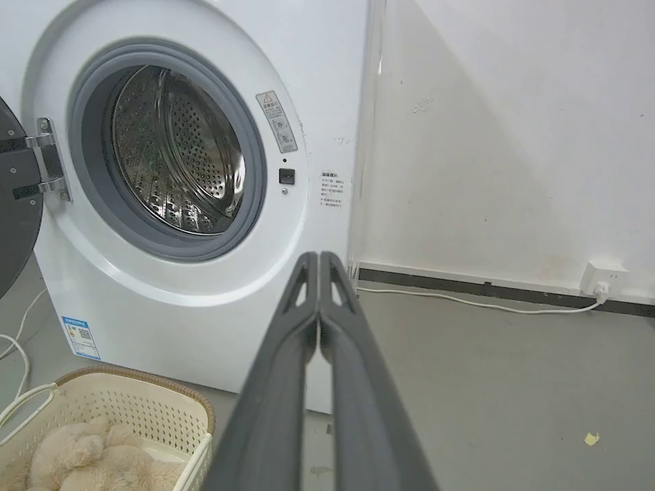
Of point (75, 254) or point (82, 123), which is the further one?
point (75, 254)

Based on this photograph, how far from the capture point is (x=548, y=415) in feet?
2.286

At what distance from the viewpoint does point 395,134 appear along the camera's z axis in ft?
3.007

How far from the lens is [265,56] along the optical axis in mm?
401

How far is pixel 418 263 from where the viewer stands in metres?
1.070

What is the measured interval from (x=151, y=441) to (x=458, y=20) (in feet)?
3.563

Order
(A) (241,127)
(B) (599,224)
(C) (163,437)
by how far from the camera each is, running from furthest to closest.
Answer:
(B) (599,224)
(C) (163,437)
(A) (241,127)

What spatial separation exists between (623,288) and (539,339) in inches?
12.36

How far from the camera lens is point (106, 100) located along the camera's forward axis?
1.691ft

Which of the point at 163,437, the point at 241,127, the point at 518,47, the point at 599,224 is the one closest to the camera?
the point at 241,127

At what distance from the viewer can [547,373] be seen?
80.3 centimetres

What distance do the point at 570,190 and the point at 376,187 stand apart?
50.6 cm

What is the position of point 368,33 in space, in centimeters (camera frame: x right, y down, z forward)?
(4.6, -23.9, 37.4)

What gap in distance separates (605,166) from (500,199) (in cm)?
25.2

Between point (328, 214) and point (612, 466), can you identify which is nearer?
point (328, 214)

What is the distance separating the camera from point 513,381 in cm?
77.7

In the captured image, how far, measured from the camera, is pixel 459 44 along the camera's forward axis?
80.0cm

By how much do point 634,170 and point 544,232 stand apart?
0.249 meters

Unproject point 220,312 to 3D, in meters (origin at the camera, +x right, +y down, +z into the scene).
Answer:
(-0.186, 0.117, 0.580)

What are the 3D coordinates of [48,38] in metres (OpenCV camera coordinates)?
(-0.397, -0.295, 0.440)

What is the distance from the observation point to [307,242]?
48.5 centimetres

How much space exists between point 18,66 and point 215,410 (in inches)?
26.44
